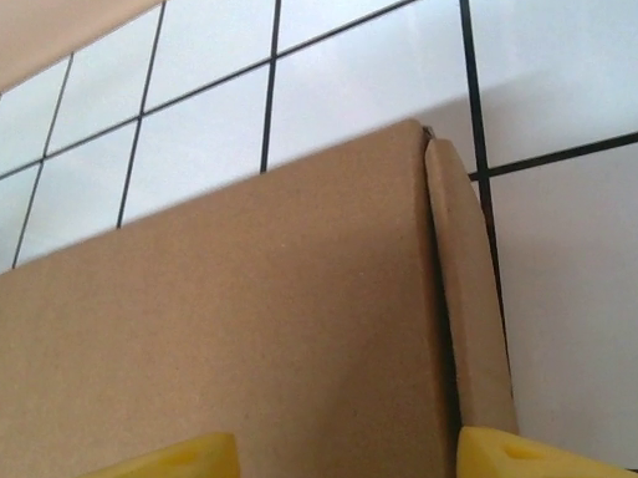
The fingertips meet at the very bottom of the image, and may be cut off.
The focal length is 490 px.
### Along the gripper's pointing direction, how far is the fingertip plane from the cardboard @ (x=271, y=310)? Roughly is fine. Answer in a sentence.
The along-axis distance from the fingertips to the cardboard @ (x=271, y=310) works out to 0.04 metres.

### In order to align with the cardboard @ (x=271, y=310), should the arm translate left or right? Answer in a sentence.
From the hand's current position, the cardboard @ (x=271, y=310) is to the left.

